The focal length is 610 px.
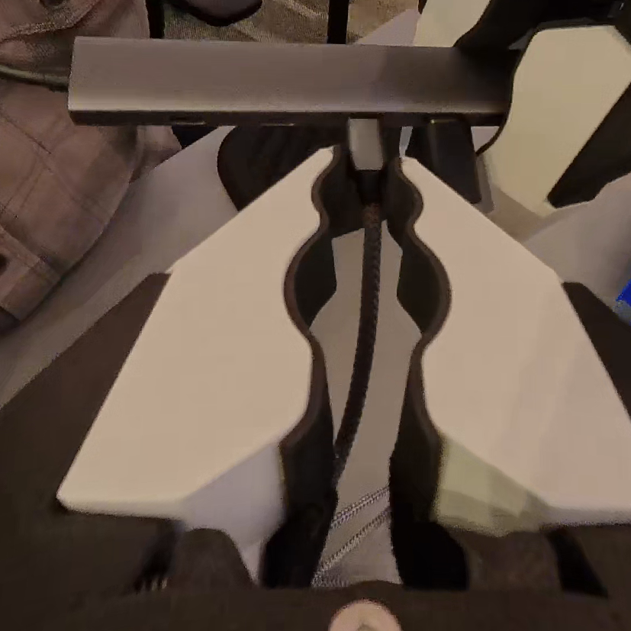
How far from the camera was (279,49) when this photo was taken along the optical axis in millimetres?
143

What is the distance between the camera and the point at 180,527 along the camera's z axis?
6.8 cm

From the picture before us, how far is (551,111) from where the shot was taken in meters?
0.128

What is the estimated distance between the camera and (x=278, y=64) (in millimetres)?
142

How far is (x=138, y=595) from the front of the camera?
0.192 ft

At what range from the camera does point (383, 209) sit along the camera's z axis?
13.9cm

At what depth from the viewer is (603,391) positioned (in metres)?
0.076

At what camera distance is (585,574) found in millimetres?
62
